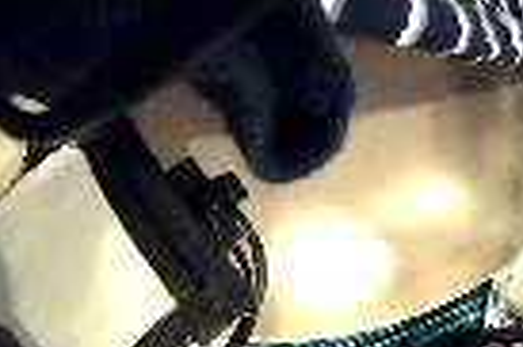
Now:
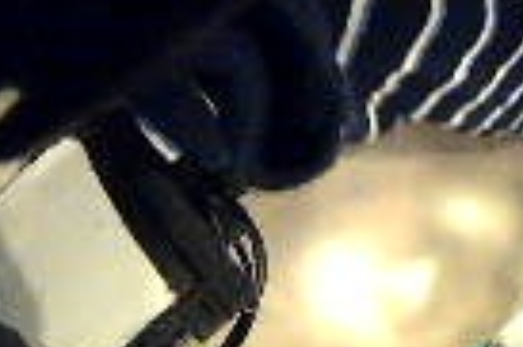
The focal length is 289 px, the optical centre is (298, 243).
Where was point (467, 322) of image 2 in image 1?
[476, 235]
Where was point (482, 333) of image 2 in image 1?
[492, 258]
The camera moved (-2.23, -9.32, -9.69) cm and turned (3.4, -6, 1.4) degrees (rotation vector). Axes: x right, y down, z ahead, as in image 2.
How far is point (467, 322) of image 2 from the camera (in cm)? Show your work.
In image 1: (476, 235)
Lens distortion: too large to triangulate
Depth by eye ≈ 31.3 cm
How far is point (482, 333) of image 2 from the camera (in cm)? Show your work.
In image 1: (492, 258)
Lens distortion: too large to triangulate
Depth by eye ≈ 32.7 cm
